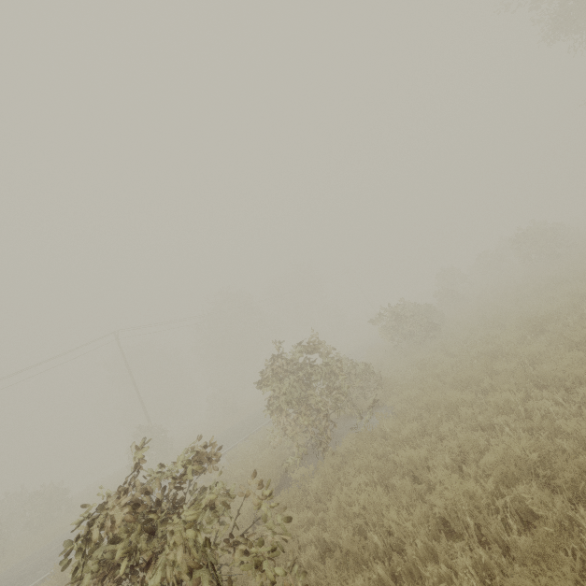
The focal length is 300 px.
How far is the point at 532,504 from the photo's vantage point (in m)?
3.81

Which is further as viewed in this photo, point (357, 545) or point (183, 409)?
point (183, 409)

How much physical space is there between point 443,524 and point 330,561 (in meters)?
1.82

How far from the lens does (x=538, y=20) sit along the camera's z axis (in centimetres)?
1564

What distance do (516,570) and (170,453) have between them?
1099 inches

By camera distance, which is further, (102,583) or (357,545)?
(357,545)

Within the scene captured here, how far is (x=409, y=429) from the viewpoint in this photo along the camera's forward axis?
7083mm

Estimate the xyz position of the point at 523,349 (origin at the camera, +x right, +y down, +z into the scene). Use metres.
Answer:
(6.13, 1.50, 7.97)

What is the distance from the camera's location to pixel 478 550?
365 cm

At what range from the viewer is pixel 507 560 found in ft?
11.9

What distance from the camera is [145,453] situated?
2421 cm

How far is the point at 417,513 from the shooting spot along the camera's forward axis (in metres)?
4.42

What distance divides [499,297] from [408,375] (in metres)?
11.4

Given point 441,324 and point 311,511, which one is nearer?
point 311,511

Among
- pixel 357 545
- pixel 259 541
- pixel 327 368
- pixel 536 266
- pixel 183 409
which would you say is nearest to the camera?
pixel 259 541

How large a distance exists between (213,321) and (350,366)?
107 feet

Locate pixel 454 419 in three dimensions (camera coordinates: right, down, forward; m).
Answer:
(3.76, 2.94, 6.99)

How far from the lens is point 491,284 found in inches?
1047

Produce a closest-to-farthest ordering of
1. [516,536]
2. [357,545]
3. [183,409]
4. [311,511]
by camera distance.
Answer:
1. [516,536]
2. [357,545]
3. [311,511]
4. [183,409]

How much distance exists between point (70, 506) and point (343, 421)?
2454cm
